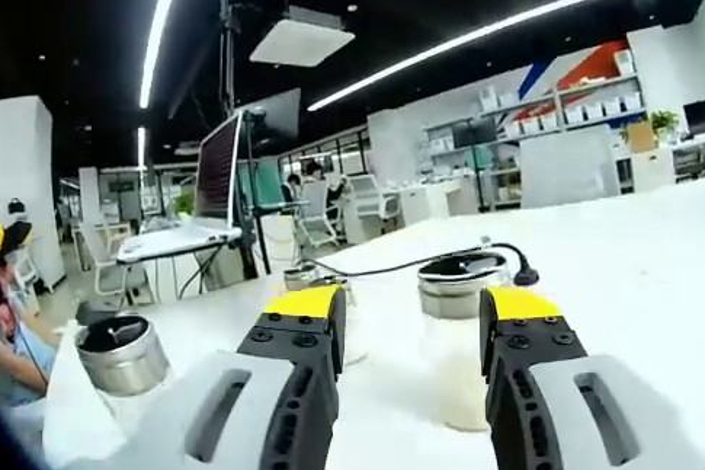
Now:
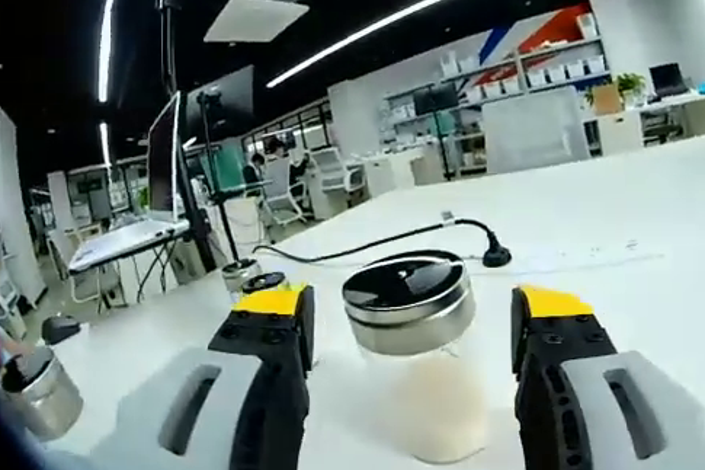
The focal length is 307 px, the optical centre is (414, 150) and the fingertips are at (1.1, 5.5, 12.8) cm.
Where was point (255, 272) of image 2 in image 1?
[314, 276]
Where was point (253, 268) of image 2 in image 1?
[313, 272]
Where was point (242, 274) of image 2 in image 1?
[302, 277]
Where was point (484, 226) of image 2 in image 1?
[517, 249]
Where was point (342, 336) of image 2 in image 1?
[375, 342]
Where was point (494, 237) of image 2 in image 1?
[525, 260]
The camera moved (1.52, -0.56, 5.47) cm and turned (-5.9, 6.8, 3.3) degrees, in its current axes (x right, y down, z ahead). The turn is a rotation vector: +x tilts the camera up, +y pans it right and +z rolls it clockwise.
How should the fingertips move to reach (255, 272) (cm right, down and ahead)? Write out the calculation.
In image 1: (314, 276)
Lens distortion: too large to triangulate
Estimated depth: about 26.6 cm
Right of the camera: about -16.3 cm
Down from the camera: about 12.5 cm
Offset = (right, down, depth) - fingertips = (-16.3, 12.5, 26.6) - (1.1, 5.5, 12.8) = (-17.4, 7.0, 13.8) cm
Between the fingers? no
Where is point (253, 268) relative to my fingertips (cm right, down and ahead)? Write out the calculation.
In image 1: (313, 272)
Lens distortion: too large to triangulate
Estimated depth: about 26.8 cm
Right of the camera: about -16.6 cm
Down from the camera: about 12.1 cm
Offset = (right, down, depth) - fingertips = (-16.6, 12.1, 26.8) - (1.1, 5.5, 12.8) = (-17.7, 6.6, 14.0) cm
Between the fingers? no
